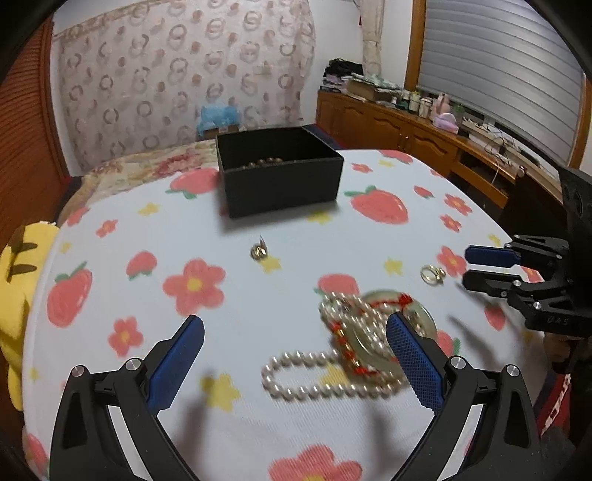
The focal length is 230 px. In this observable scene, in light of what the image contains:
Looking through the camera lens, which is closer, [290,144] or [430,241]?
[430,241]

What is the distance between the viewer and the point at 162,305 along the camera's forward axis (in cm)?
15.8

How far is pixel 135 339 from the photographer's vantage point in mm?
133

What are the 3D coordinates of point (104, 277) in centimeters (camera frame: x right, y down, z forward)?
(-19.1, 2.5, 16.7)

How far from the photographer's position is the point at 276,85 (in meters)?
1.65

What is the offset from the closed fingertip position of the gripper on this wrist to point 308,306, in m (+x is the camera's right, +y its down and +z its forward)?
(0.009, 0.006, 0.038)

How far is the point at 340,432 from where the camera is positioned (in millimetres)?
105

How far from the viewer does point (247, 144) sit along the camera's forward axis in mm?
290

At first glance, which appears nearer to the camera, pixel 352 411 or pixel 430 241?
pixel 352 411

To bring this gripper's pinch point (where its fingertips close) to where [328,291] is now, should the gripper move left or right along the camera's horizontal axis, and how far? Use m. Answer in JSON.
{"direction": "right", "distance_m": 0.026}

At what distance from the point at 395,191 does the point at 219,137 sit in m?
0.26

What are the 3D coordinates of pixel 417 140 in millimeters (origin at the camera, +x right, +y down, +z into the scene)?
(765, -704, 1159)

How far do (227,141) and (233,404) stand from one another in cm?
29.9

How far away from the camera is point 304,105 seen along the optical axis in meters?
1.92

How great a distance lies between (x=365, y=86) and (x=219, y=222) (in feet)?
5.79

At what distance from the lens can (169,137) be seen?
159.2 centimetres

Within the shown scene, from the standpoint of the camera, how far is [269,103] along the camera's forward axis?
175.1 centimetres

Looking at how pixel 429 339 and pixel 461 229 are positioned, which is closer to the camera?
pixel 429 339

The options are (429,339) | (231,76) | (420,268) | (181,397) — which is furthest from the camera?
(231,76)

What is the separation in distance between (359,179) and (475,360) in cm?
27.5

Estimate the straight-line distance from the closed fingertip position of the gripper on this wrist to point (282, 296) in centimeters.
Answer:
4.4

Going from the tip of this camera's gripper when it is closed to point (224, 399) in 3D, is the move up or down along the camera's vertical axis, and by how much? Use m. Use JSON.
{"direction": "down", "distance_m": 0.057}

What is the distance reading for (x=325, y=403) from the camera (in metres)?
0.12

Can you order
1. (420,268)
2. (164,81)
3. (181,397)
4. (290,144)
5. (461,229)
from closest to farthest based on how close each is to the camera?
(181,397)
(420,268)
(461,229)
(290,144)
(164,81)

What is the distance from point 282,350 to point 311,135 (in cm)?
26.2

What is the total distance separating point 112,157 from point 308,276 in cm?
221.1

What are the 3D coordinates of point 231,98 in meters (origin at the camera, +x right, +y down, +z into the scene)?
(-0.564, -1.354, 1.615)
